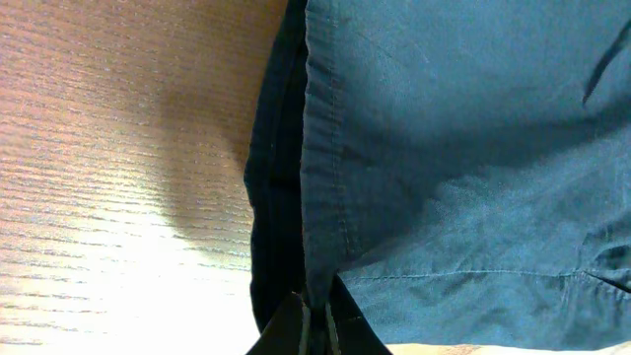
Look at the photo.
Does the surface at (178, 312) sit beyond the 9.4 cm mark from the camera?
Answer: Yes
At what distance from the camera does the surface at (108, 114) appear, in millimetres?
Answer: 147 mm
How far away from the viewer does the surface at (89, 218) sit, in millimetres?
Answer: 148 mm
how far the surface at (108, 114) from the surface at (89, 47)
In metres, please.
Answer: 0.030 m
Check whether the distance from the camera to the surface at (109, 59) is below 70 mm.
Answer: No
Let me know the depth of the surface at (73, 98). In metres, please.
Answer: 0.142 m
